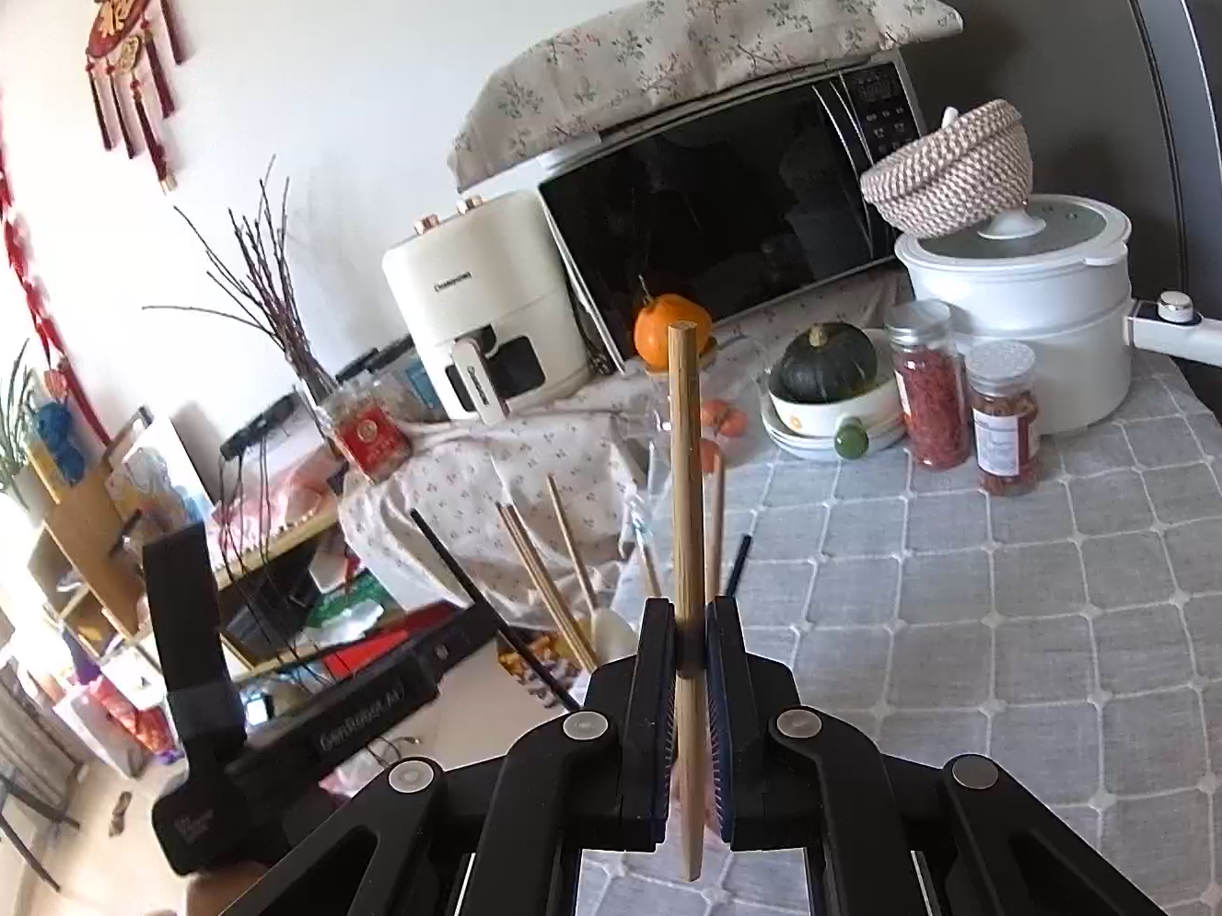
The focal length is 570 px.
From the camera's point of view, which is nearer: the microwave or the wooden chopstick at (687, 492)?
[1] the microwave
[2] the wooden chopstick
2
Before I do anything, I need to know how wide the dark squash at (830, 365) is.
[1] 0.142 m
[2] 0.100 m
2
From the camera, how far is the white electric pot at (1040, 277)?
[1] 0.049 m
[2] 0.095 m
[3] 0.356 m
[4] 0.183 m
3
